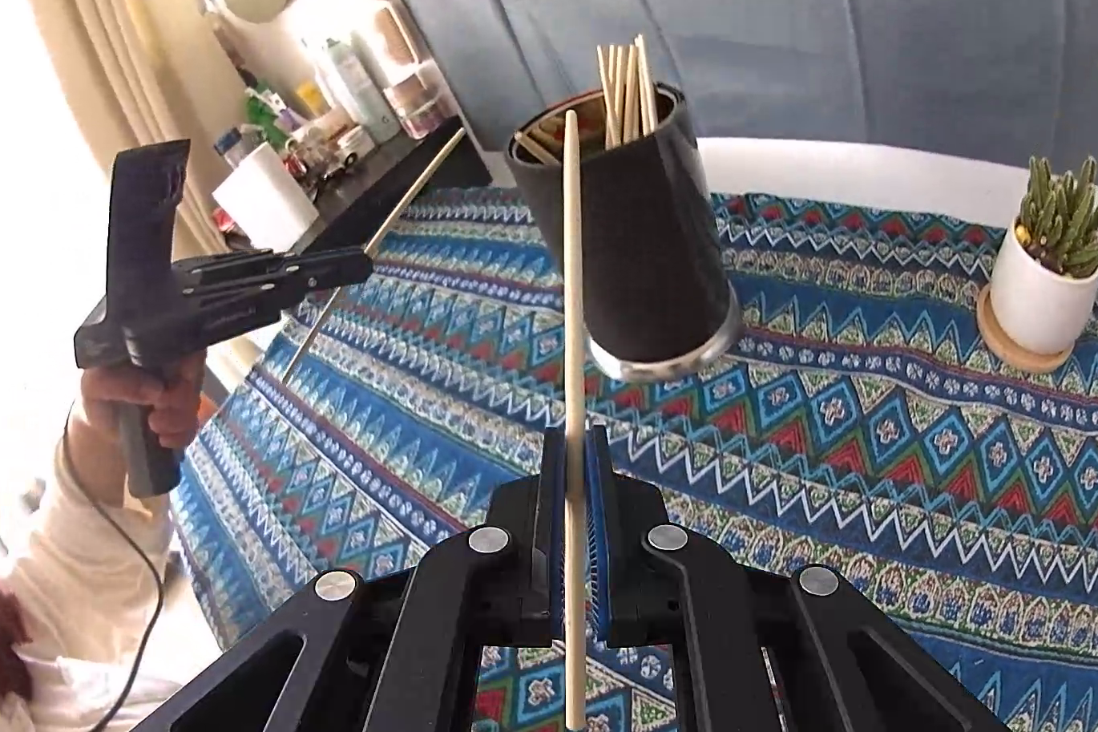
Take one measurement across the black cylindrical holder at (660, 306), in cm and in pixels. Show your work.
Physical size ≈ 19.5 cm
Edges: (596, 91), (684, 375)
Size in pixels = √((684 − 596)² + (375 − 91)²) = 297 px
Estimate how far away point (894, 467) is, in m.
0.216
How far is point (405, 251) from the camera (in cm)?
60.7
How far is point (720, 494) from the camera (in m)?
0.250
